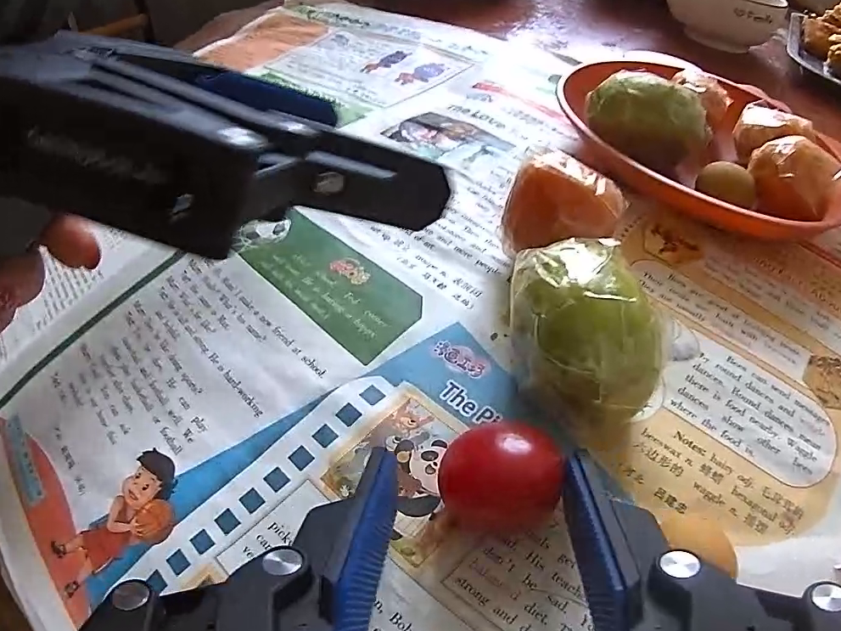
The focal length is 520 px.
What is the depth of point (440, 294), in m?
0.179
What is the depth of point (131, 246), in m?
0.198
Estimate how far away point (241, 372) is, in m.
0.158
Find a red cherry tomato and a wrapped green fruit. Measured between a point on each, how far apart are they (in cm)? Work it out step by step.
Red cherry tomato: pixel (501, 477), depth ≈ 11.5 cm
Wrapped green fruit: pixel (584, 337), depth ≈ 12.4 cm
Difference in the image plane ≈ 3.8 cm
Depth difference = 12.4 - 11.5 = 0.9 cm
Distance = sqrt(difference in the image plane^2 + depth difference^2) = sqrt(3.8^2 + 0.9^2) = 3.9 cm
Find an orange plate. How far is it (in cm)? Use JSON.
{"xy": [838, 210], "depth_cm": 17.7}
